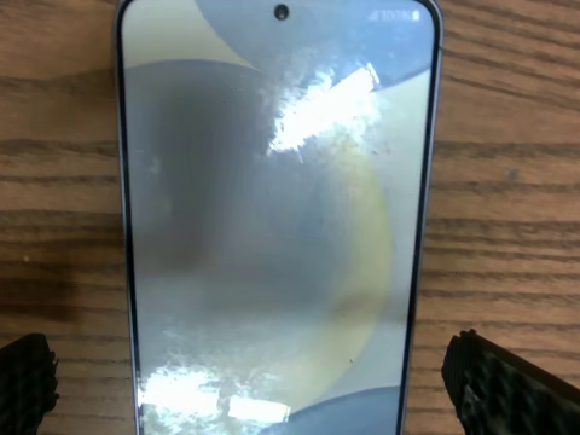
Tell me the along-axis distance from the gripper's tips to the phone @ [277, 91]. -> 25 millimetres
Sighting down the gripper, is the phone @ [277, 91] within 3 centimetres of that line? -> no
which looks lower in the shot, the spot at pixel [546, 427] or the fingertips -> the spot at pixel [546, 427]
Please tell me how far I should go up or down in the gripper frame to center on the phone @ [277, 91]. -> 58 millimetres up
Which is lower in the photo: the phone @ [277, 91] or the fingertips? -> the fingertips
